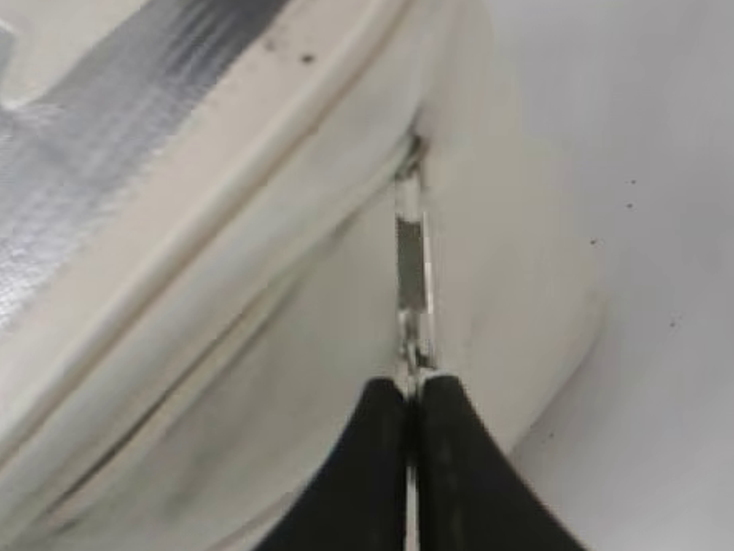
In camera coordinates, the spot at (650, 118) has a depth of 208 millimeters.
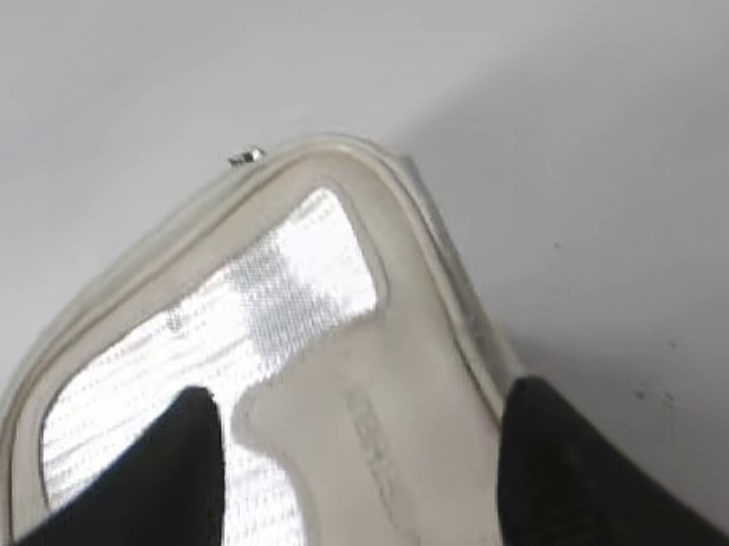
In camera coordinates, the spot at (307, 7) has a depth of 440 millimeters.
